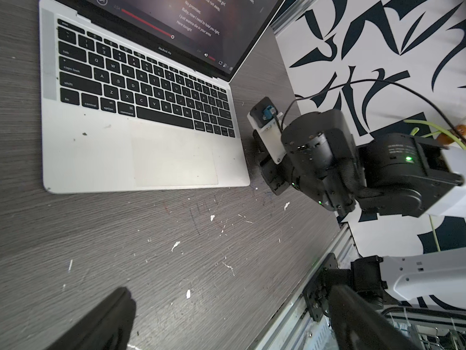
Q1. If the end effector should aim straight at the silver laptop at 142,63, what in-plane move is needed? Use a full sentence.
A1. Aiming the tool tip at the silver laptop at 142,63 without moving forward requires 0.126 m to the left and 0.093 m up.

